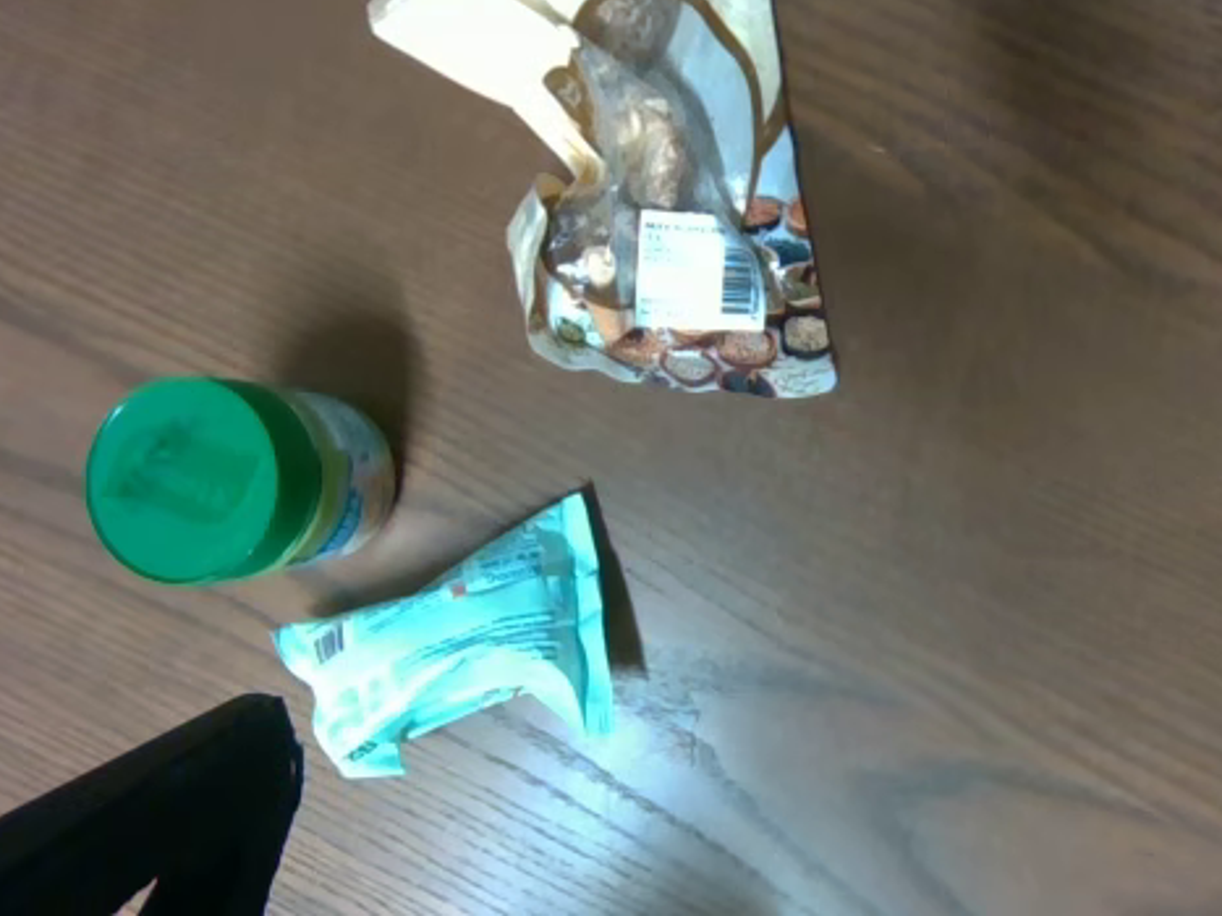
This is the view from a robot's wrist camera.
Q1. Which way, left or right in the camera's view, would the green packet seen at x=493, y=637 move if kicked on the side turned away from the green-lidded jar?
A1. left

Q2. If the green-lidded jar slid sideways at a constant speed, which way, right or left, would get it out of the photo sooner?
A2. left

